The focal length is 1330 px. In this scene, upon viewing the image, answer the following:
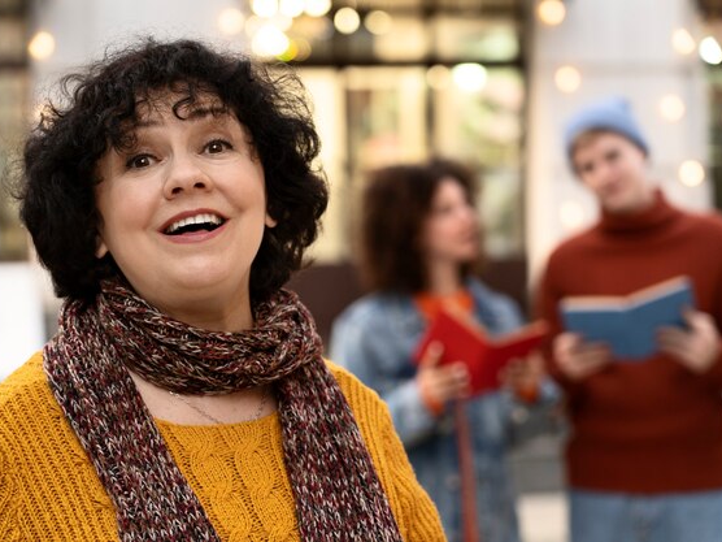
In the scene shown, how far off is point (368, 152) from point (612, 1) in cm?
199

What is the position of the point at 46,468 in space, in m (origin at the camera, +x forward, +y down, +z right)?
(1.93, 0.29, -0.46)

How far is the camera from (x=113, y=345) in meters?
2.06

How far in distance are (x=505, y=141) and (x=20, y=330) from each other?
364 cm

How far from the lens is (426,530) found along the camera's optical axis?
2.28m

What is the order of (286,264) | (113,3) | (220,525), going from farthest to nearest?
(113,3)
(286,264)
(220,525)

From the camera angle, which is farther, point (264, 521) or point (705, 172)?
point (705, 172)

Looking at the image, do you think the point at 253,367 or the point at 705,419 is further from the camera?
the point at 705,419

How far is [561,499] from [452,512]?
457cm

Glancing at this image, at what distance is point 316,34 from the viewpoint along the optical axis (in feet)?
30.5

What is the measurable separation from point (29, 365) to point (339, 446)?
52 centimetres

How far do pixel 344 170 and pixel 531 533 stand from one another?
3.07 m

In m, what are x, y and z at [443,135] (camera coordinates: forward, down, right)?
(9.50, -0.96, 0.59)

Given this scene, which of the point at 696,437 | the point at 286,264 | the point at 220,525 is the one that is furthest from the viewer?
the point at 696,437

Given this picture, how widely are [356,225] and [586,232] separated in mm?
813

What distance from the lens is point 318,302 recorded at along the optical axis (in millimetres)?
9239

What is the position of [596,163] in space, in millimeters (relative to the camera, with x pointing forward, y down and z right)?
(4208, -341, 745)

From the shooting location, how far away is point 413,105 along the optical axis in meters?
9.47

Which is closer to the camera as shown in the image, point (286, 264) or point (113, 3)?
point (286, 264)

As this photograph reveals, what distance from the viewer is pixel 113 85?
6.81 feet

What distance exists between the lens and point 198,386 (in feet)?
6.81

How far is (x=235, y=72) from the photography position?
2.18 metres

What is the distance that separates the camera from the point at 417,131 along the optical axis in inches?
374
